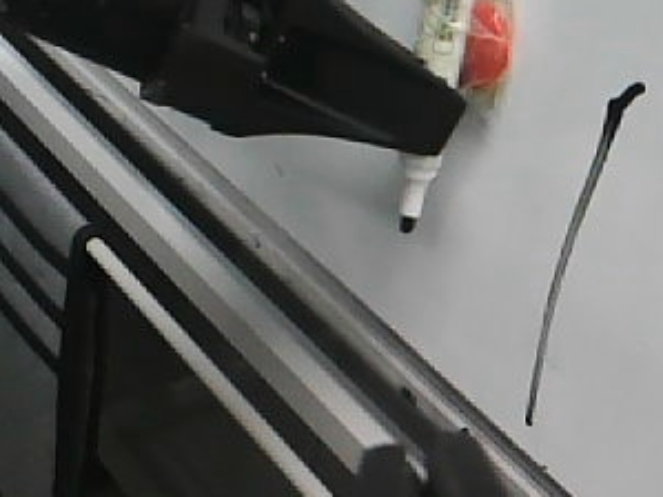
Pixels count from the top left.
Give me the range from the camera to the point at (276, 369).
19.0 in from the camera.
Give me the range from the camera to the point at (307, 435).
19.5 in from the camera.
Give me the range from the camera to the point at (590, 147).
12.5 in from the camera.
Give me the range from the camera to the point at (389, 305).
16.4 in from the camera.
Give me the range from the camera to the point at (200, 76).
11.2 in from the camera.
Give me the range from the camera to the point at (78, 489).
29.3 in from the camera.
